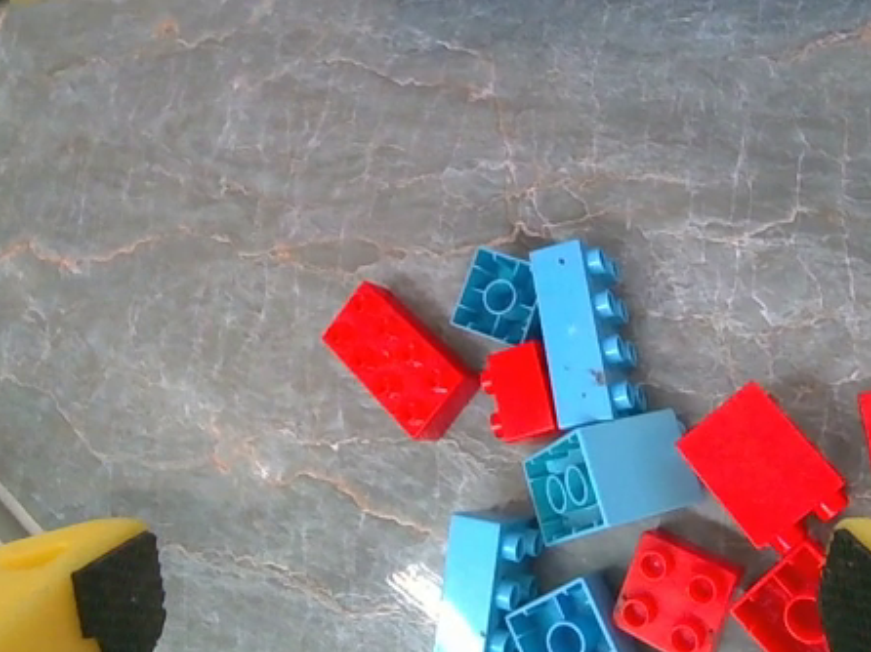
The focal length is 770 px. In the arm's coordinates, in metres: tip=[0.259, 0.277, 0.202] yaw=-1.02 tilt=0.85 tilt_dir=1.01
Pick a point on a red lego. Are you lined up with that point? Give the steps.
Red lego: pixel (407, 369)
Where the gripper would land if it went straight down: (725, 516)
Gap right in the picture ≈ -0.118 m
Gap up in the picture ≈ 0.054 m
Picture right, in the arm's axes = (cos(yaw), sin(yaw)) = (cos(-1.02), sin(-1.02)) = (0.523, -0.852)
Picture up, in the arm's axes = (-sin(yaw), cos(yaw)) = (0.852, 0.523)
Move = gap right · picture right + gap up · picture up = -0.118 · (0.523, -0.852) + 0.054 · (0.852, 0.523) = (-0.016, 0.129) m
New position = tip + move = (0.259, 0.277) + (-0.016, 0.129) = (0.243, 0.406) m
Distance to move = √((-0.016)² + 0.129²) = 0.130 m
Lined up (within 0.02 m)? 0.130 ≥ 0.02, so no
